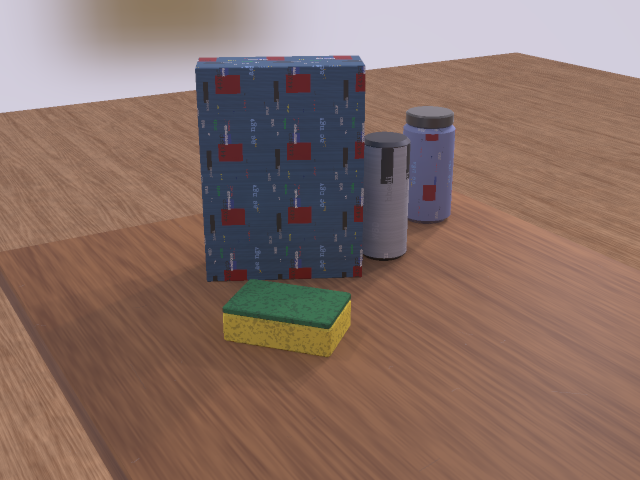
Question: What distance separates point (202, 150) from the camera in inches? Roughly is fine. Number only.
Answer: 33

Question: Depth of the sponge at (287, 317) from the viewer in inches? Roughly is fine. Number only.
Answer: 29

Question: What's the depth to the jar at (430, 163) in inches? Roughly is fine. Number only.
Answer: 40

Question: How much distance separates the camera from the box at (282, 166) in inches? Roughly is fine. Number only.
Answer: 34

